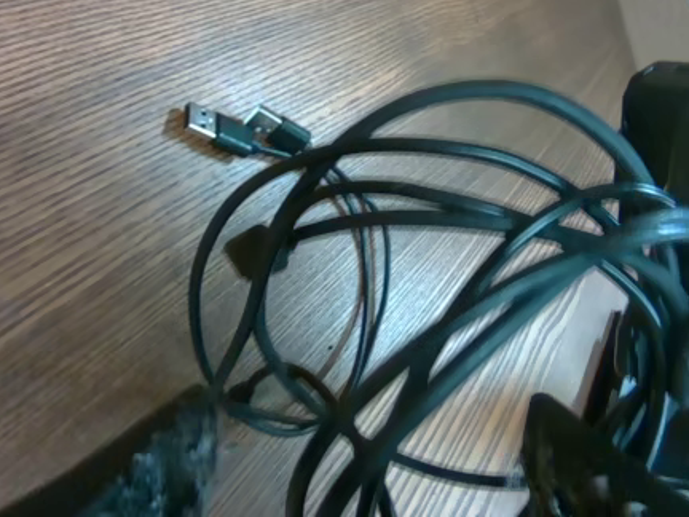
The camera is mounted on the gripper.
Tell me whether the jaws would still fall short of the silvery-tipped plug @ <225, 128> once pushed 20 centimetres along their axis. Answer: nope
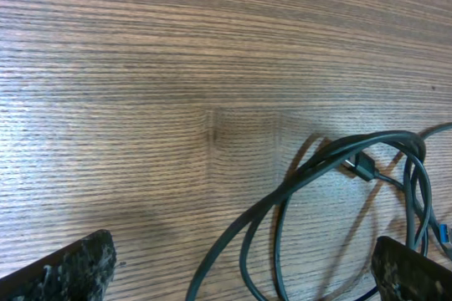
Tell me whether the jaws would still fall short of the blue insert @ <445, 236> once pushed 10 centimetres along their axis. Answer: nope
